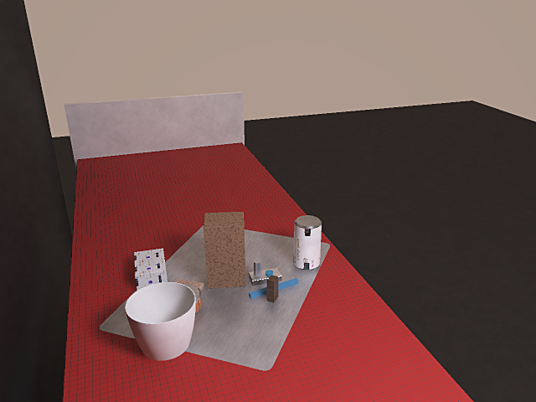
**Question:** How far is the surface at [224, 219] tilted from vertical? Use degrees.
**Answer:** 90°

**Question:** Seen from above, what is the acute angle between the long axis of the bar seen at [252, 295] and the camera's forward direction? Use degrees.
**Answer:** 63°

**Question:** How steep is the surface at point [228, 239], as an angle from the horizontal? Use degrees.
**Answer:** 90°

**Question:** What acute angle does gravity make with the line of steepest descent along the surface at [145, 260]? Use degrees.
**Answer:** 90°

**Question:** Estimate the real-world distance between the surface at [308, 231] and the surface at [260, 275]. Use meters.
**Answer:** 0.154 m

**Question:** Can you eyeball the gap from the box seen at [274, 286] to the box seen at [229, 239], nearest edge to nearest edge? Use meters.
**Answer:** 0.068 m

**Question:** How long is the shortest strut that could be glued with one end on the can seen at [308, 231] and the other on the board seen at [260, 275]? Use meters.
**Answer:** 0.050 m

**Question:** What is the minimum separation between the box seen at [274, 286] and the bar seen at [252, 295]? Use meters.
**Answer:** 0.010 m

